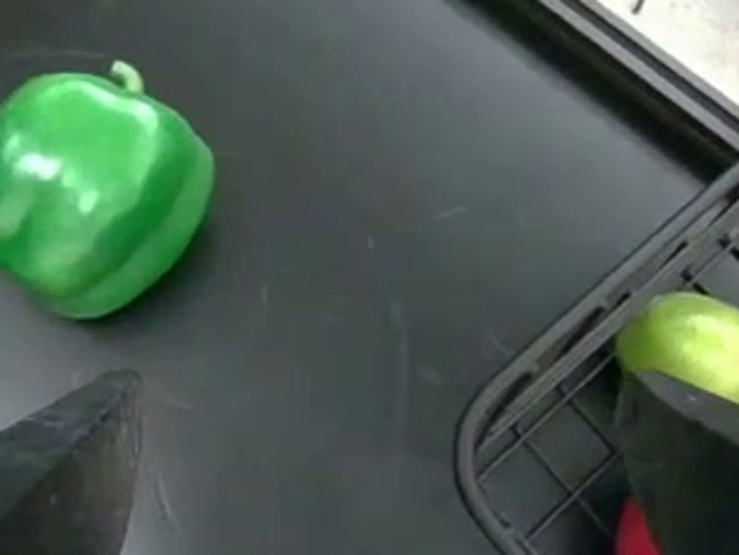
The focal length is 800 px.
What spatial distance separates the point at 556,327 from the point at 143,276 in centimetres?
15.3

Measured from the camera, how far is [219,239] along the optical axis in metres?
0.334

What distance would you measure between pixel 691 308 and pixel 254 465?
17.4 cm

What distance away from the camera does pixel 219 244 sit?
333 mm

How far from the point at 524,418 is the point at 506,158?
116mm

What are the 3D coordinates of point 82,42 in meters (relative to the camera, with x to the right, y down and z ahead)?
(-0.132, -0.108, 0.359)

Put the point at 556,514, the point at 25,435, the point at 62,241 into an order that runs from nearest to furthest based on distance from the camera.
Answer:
1. the point at 25,435
2. the point at 62,241
3. the point at 556,514

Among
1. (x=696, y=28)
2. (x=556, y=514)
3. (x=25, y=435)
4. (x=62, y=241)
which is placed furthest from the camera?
(x=696, y=28)

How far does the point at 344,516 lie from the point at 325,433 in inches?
1.27

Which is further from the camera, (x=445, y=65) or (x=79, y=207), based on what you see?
(x=445, y=65)

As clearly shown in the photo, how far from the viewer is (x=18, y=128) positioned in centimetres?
26.4

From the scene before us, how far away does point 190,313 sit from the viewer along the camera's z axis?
1.056 ft

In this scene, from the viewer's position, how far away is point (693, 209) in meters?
0.220

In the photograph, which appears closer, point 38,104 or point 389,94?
point 38,104

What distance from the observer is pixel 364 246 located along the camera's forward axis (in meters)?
0.340

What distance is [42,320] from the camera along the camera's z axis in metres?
0.314

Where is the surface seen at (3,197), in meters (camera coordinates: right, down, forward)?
(-0.122, -0.027, 0.259)

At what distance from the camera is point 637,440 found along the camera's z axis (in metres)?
0.104

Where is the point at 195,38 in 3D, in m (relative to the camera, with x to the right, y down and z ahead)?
(-0.081, -0.111, 0.366)

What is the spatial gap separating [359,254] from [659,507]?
24.6 centimetres

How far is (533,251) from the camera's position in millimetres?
347

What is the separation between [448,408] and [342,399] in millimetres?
42

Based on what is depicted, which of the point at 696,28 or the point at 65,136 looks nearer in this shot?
the point at 65,136
